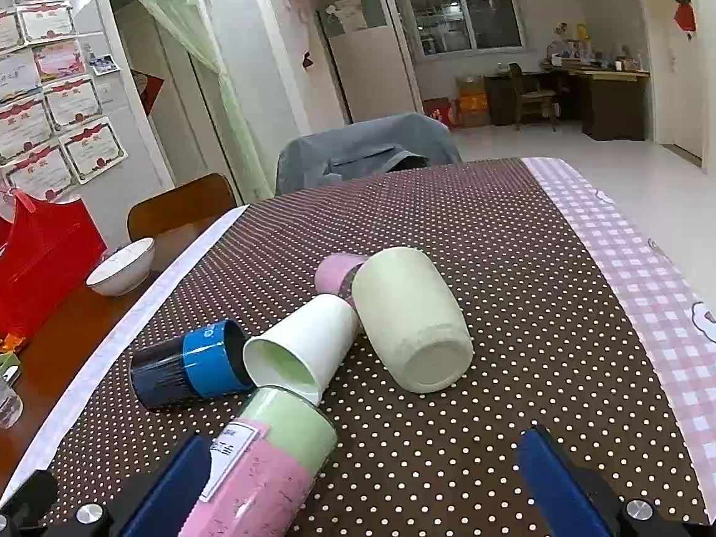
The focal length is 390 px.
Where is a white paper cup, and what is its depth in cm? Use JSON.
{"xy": [301, 339], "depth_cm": 27.9}
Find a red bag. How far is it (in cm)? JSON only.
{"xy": [55, 246], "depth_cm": 75.1}
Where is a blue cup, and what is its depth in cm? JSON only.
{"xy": [201, 364], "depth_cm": 30.1}
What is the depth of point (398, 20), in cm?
277.7
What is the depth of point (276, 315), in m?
0.425
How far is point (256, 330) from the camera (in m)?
0.413
